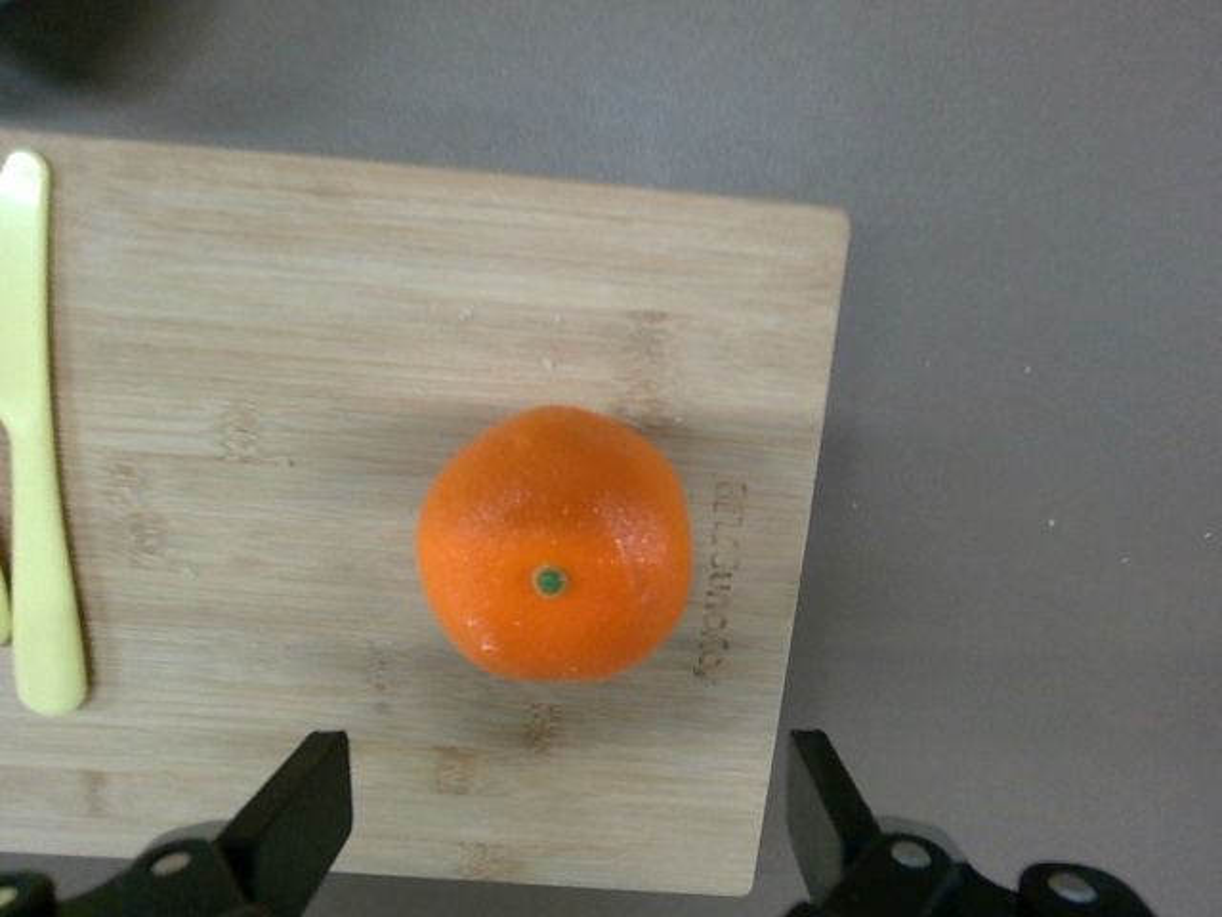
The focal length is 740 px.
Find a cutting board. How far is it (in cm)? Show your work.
Location: (380, 344)
Edge pixels: (66, 495), (800, 564)
Span in pixels = √((800 − 66)² + (564 − 495)²) = 737 px
Real span ≈ 23.2 cm
Depth = focal length × real span ÷ span in pixels = 740 × 23.2 ÷ 737 = 23.3 cm
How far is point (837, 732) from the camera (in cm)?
26.6
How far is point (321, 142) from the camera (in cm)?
22.2
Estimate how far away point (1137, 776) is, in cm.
27.3
